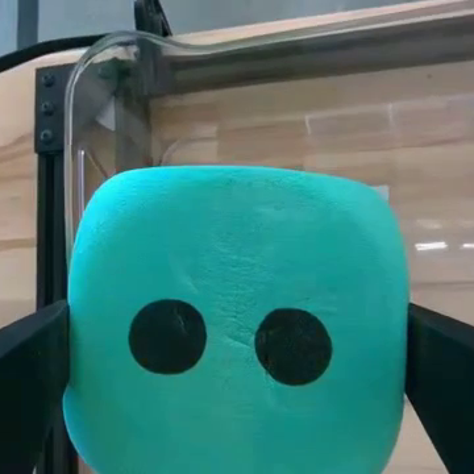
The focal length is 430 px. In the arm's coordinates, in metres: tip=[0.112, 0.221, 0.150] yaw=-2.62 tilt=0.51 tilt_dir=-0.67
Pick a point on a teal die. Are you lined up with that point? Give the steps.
Teal die: at (236, 331)
Spot straight below the gripper: (232, 315)
Offset right in the image ≈ 0.003 m
Offset up in the image ≈ -0.002 m
Image right, in the arm's axes = (cos(yaw), sin(yaw)) = (cos(-2.62), sin(-2.62)) = (-0.867, -0.498)
Image up, in the arm's axes = (-sin(yaw), cos(yaw)) = (0.498, -0.867)
Move = offset right × image right + offset up × image up = 0.003 × (-0.867, -0.498) + (-0.002) × (0.498, -0.867) = (-0.004, 0.000) m
Target = tip + move = (0.112, 0.221) + (-0.004, 0.000) = (0.108, 0.221) m
Distance to move = √((-0.004)² + 0.000²) = 0.004 m
Lined up (within 0.02 m)? 0.004 < 0.02, so yes
